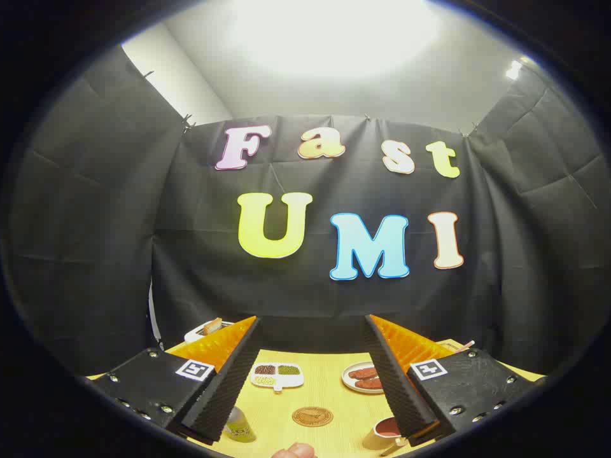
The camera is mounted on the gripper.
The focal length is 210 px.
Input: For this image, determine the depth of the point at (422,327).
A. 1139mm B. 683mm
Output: B
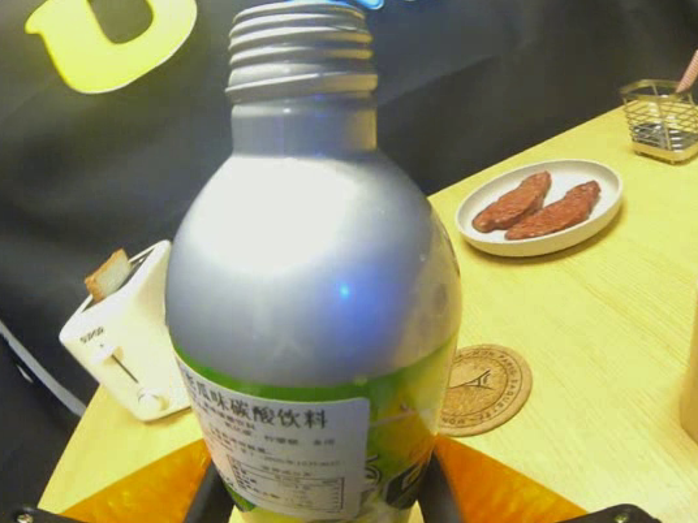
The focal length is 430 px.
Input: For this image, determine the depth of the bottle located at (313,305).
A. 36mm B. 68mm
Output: B
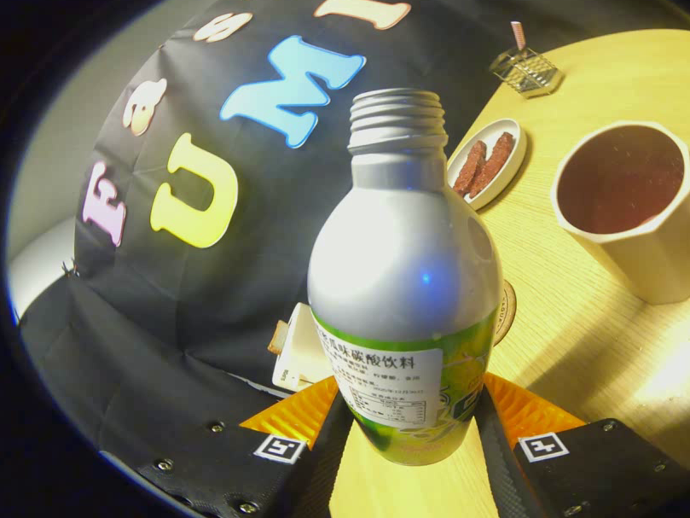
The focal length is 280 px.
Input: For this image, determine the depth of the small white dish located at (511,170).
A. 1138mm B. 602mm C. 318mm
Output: C
